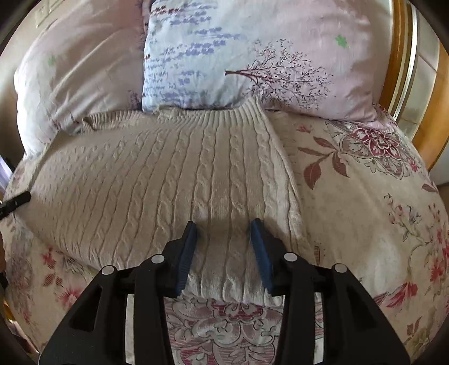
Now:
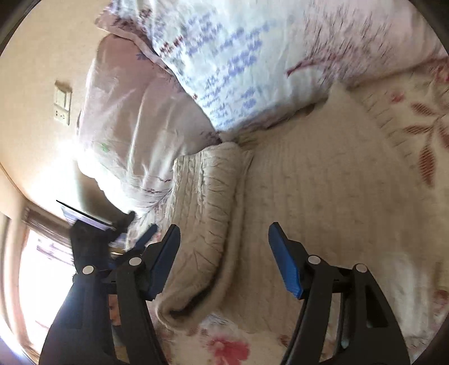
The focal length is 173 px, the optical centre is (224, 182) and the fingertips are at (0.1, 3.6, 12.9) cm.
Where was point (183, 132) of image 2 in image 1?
[117, 81]
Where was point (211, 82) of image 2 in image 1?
[168, 51]
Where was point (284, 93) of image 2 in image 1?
[215, 85]
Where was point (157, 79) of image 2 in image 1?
[132, 28]
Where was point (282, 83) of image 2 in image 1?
[217, 78]
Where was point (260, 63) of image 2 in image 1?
[212, 56]
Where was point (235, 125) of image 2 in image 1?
[161, 94]
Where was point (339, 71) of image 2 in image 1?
[266, 90]
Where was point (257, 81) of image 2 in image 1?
[200, 68]
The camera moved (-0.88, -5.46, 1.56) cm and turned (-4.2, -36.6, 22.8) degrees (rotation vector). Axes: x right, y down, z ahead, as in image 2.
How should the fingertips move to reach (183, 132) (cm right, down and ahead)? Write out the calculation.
In image 1: (117, 81)
Lens distortion: too large to triangulate
Depth by eye ~ 28.3 cm
Right of the camera ~ -7.0 cm
Down from the camera ~ -8.6 cm
From the fingertips = (right, down, depth) - fingertips = (-7.0, -8.6, 28.3) - (0.1, 3.6, 12.9) = (-7.1, -12.2, 15.4) cm
Would the fingertips close on that exact spot? no
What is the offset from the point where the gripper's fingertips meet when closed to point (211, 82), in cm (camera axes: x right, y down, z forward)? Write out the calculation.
In image 1: (168, 51)
Lens distortion: too large to triangulate
Depth by eye ~ 19.1 cm
Right of the camera ~ -1.6 cm
Down from the camera ~ -12.6 cm
From the fingertips = (right, down, depth) - fingertips = (-1.6, -12.6, 19.1) - (0.1, 3.6, 12.9) = (-1.7, -16.2, 6.2) cm
Would the fingertips close on that exact spot? no
